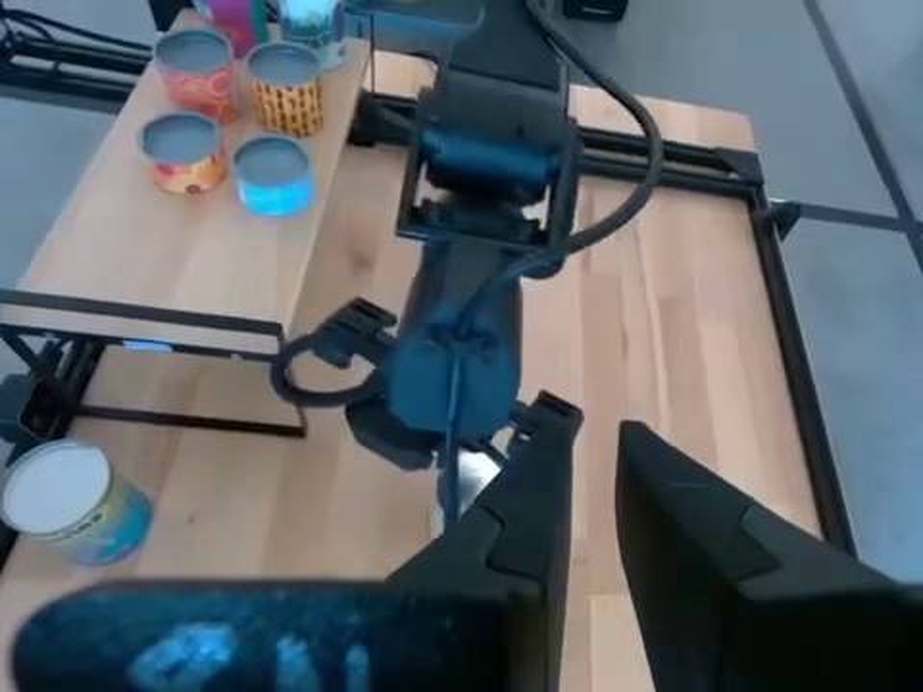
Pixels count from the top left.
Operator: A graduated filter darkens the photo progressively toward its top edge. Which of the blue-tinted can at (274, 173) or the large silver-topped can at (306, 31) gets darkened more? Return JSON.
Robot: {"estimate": "the large silver-topped can"}
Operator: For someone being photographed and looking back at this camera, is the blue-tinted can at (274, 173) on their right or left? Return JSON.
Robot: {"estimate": "right"}
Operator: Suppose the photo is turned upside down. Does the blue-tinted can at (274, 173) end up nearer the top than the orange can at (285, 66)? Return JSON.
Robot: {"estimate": "yes"}
